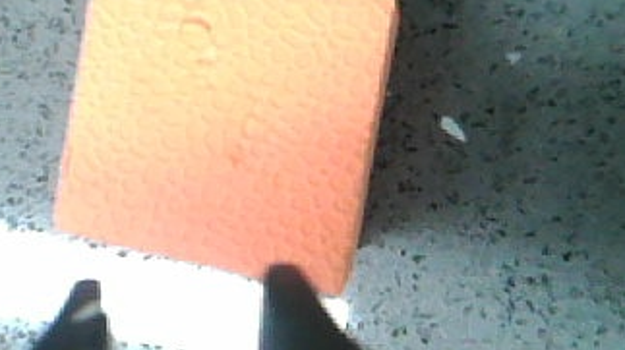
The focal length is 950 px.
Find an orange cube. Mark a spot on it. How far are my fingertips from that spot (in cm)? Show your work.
Where the fingertips would meet: pixel (203, 345), depth ≈ 11.7 cm
Orange cube: pixel (231, 86), depth ≈ 18.5 cm
Ahead = object depth - fingertip depth = 18.5 - 11.7 = 6.8 cm
Right of the fingertips ≈ 0.7 cm
Down from the fingertips ≈ -3.2 cm
Distance = √(ahead² + right² + down²) = √(6.8² + 0.7² + (-3.2)²) = 7.5 cm
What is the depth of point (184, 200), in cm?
18.7
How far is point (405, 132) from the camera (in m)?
0.238
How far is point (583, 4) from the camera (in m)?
0.229
